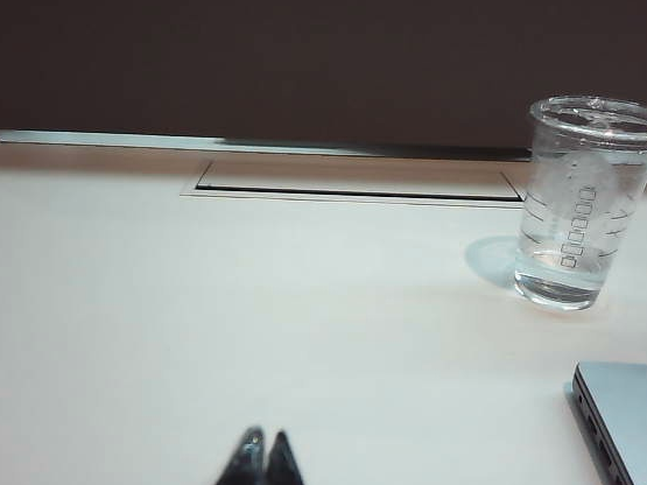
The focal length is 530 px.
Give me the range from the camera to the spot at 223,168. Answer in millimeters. 675 mm.
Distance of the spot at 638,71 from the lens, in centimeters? 63.8 cm.
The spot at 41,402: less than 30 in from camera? Yes.
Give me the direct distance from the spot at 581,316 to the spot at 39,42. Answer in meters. 0.668 m.
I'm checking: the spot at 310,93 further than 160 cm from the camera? No.
